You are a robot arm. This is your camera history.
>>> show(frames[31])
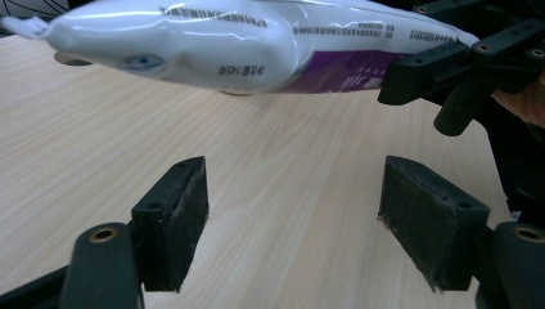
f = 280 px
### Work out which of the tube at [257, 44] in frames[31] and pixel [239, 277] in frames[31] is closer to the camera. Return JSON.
{"result": "tube at [257, 44] in frames[31]"}

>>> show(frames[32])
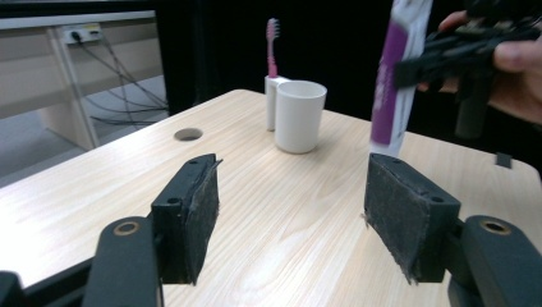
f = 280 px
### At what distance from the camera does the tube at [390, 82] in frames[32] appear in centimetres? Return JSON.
{"result_cm": 23.5}

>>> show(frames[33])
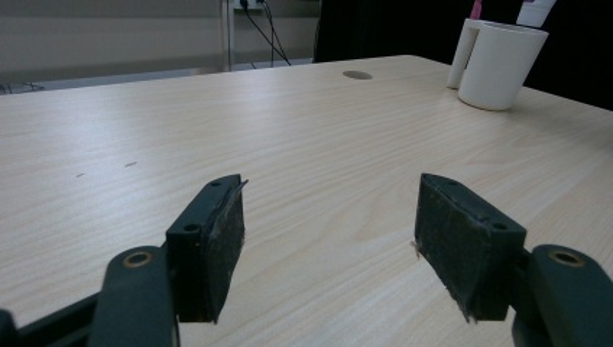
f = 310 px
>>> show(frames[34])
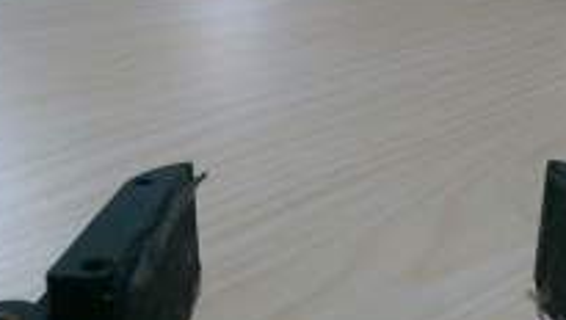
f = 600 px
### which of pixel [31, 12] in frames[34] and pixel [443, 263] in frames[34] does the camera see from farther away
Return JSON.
{"result": "pixel [31, 12] in frames[34]"}

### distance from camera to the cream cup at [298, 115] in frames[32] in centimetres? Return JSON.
{"result_cm": 39.9}

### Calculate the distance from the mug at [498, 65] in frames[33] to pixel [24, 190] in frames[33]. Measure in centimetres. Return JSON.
{"result_cm": 47.4}

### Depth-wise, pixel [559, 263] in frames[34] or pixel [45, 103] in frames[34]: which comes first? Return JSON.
{"result": "pixel [559, 263] in frames[34]"}

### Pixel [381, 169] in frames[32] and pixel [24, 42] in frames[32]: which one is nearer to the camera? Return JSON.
{"result": "pixel [381, 169] in frames[32]"}

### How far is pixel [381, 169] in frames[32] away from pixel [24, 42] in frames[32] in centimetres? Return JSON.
{"result_cm": 161.9}

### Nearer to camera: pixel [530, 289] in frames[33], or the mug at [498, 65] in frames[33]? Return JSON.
{"result": "pixel [530, 289] in frames[33]"}

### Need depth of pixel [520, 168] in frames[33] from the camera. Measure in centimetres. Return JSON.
{"result_cm": 28.7}

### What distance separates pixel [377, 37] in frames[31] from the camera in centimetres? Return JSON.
{"result_cm": 11.0}

